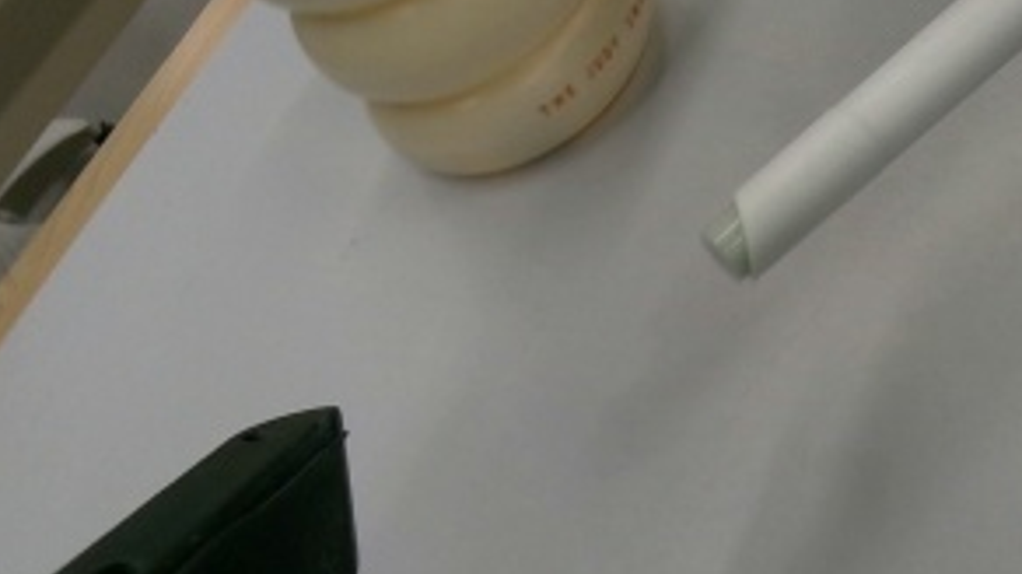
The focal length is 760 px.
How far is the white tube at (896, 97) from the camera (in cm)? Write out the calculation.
Physical size ≈ 1.2 cm
Opposite edges: (876, 74), (926, 132)
Size in the image = √((926 - 876)² + (132 - 74)²) = 77 px
Depth = focal length × physical size / size in the image = 760 × 1.2 / 77 = 11.8 cm
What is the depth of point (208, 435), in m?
0.253
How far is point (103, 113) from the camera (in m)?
1.876
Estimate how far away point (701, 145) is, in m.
0.221
